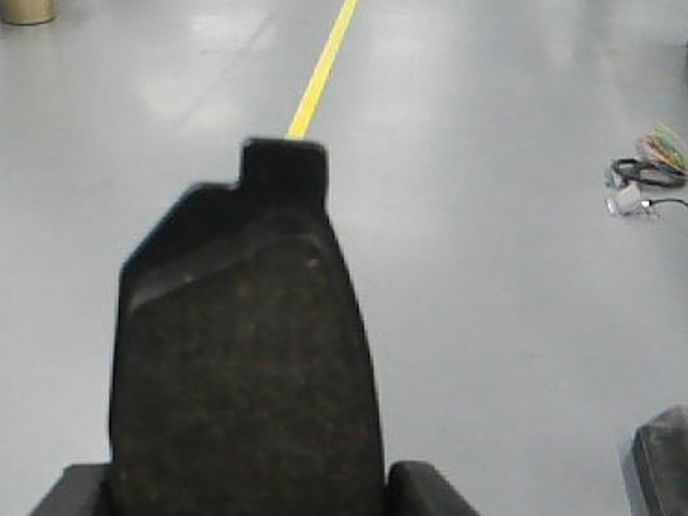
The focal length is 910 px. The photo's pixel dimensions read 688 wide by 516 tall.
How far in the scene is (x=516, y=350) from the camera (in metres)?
1.955

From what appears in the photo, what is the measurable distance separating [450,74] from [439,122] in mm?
477

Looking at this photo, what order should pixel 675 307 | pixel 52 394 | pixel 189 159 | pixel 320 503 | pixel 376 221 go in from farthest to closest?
pixel 189 159 → pixel 376 221 → pixel 675 307 → pixel 52 394 → pixel 320 503

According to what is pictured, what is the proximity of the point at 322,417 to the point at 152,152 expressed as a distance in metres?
2.721

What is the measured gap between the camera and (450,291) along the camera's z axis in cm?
214.3

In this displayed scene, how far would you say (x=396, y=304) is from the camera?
82.09 inches

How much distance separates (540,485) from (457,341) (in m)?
0.435

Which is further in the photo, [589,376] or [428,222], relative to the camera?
[428,222]

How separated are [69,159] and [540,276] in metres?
1.404

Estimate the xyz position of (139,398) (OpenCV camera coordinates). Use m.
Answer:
(-0.026, 0.018, 0.113)

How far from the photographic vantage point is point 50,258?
85.82 inches

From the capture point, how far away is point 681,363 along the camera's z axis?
1.948 m

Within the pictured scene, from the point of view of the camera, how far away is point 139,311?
4.55 inches

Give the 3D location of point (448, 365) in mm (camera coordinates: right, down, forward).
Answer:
(212, 222, 1896)

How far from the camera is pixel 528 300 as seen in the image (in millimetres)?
2129

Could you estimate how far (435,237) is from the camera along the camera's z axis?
7.764ft

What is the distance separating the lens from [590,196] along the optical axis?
2605 millimetres

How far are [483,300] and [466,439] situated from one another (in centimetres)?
49.3

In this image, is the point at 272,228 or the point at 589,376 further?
the point at 589,376

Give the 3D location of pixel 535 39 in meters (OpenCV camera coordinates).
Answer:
(0.757, -0.872, 3.830)

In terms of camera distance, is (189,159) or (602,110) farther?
(602,110)

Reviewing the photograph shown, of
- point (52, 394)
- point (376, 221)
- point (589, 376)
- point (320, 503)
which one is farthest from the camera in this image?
point (376, 221)

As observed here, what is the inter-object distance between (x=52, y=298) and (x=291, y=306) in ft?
6.628
